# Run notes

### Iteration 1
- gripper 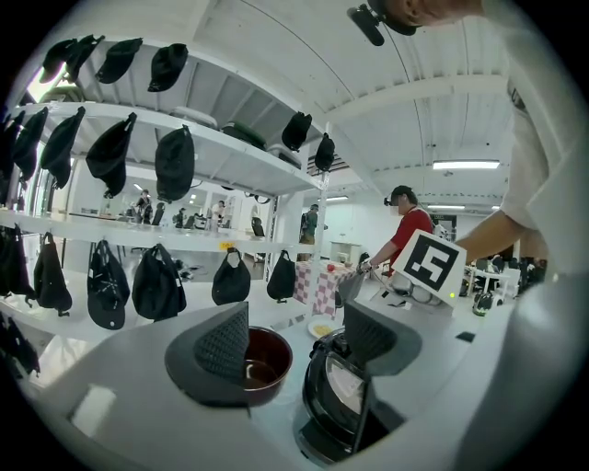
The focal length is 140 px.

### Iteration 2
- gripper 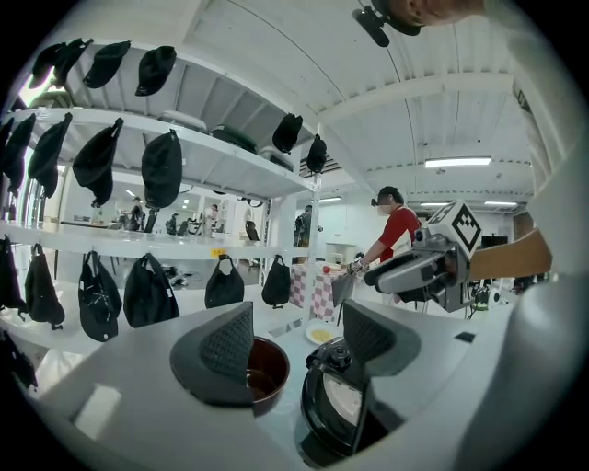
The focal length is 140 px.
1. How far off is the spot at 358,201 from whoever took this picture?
14.2 ft
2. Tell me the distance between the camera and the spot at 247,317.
0.3 ft
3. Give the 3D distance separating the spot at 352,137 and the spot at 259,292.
9.0 ft
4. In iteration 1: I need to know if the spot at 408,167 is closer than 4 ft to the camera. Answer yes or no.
no
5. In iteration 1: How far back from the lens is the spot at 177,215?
13.3 ft
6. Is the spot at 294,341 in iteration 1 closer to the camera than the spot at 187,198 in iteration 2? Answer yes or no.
yes
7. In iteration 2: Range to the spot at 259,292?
3.6 ft
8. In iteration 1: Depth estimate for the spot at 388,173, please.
9.3 ft
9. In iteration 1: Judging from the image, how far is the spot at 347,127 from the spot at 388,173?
5.6 ft
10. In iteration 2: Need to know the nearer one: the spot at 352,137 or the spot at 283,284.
the spot at 283,284
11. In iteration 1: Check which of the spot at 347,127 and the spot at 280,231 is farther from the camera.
the spot at 347,127
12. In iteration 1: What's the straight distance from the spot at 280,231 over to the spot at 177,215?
16.3 ft
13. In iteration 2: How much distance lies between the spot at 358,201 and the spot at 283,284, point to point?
14.6 ft
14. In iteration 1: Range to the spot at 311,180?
2.7 ft
